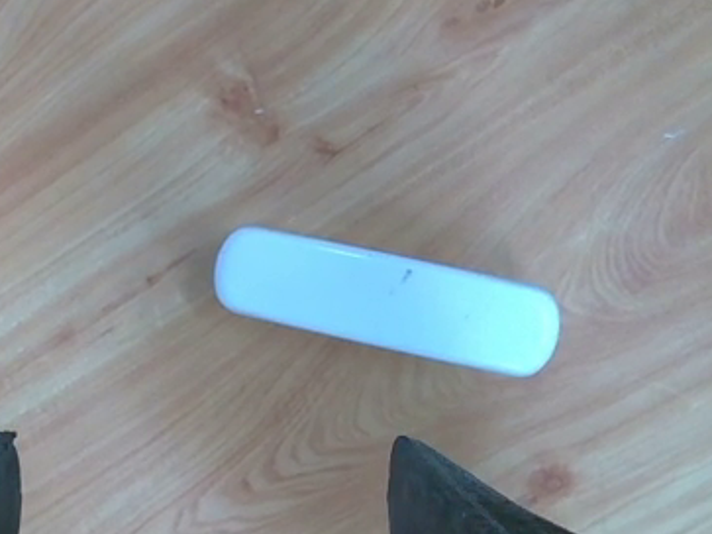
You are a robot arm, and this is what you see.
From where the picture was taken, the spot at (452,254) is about 308 mm away.
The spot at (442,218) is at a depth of 308 mm.
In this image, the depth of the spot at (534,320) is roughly 259 mm.
